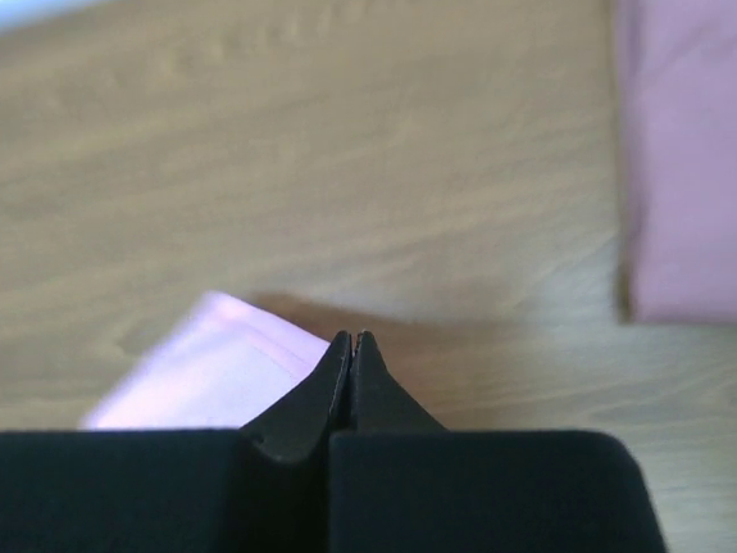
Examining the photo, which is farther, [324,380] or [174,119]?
[174,119]

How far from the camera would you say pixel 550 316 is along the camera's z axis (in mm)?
250

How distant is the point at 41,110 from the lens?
342mm

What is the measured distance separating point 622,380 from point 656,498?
5.6cm

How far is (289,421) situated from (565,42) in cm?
25.6

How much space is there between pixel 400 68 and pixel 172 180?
0.503ft

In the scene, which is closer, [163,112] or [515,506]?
[515,506]

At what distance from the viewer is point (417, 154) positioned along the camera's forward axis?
274mm

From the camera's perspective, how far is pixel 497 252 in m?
0.259

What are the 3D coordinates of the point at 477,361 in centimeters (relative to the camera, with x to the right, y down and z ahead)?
(5.6, 4.3, 25.7)

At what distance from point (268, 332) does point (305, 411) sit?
7.33 inches

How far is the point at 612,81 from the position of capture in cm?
25.1

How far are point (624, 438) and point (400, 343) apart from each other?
0.118 metres

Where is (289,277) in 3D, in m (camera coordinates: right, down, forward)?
(-0.045, 0.001, 0.287)

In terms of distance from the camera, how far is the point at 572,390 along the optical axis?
9.64 inches

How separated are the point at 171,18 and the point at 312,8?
0.097 meters

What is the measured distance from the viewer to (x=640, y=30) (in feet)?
0.741

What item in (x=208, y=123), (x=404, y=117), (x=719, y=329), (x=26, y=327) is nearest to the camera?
(x=719, y=329)

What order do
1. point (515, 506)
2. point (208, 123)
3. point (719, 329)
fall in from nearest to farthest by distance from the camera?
1. point (515, 506)
2. point (719, 329)
3. point (208, 123)

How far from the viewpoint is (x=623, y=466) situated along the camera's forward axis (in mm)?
32

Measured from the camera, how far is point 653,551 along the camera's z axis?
0.094 feet

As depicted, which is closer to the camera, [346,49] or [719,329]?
[719,329]

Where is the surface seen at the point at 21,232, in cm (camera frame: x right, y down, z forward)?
(-23.3, -2.9, 33.7)
